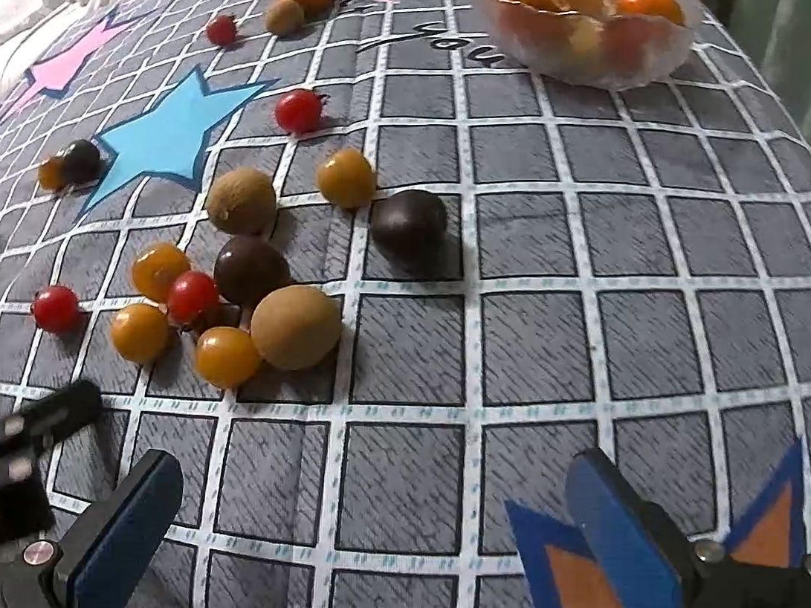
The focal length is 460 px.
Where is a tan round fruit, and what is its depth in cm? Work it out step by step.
Pixel: (294, 321)
Edge pixels: (263, 359), (326, 295)
Apparent size = √((326 - 263)² + (359 - 295)²) = 90 px
True size ≈ 2.7 cm
Distance = focal length · true size / apparent size = 460 · 2.7 / 90 = 13.8 cm
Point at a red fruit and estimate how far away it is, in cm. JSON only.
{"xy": [55, 308], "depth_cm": 16.3}
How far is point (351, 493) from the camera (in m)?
0.124
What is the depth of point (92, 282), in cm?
18.5
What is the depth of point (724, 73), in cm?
17.6
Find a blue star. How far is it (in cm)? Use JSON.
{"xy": [166, 140], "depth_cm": 22.4}
